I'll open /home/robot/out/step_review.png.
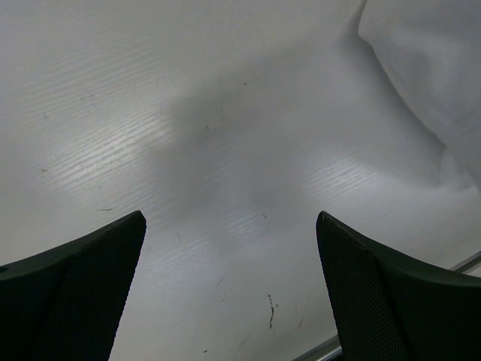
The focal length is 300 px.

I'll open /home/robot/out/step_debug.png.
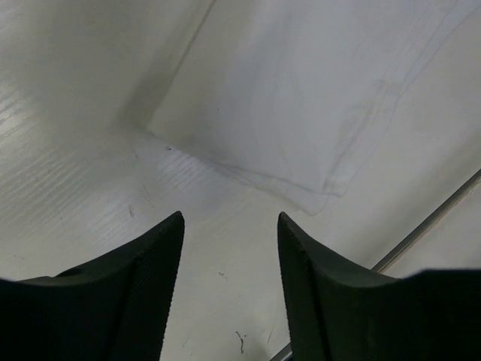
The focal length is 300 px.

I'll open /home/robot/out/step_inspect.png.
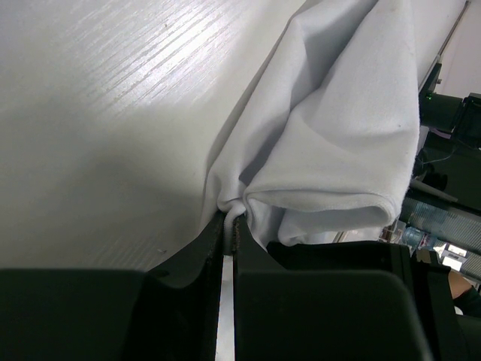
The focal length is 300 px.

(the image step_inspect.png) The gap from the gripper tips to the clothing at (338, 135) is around 0.07 metres.
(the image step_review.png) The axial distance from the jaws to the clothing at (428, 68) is 0.19 metres.
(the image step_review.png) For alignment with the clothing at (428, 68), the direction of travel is right.
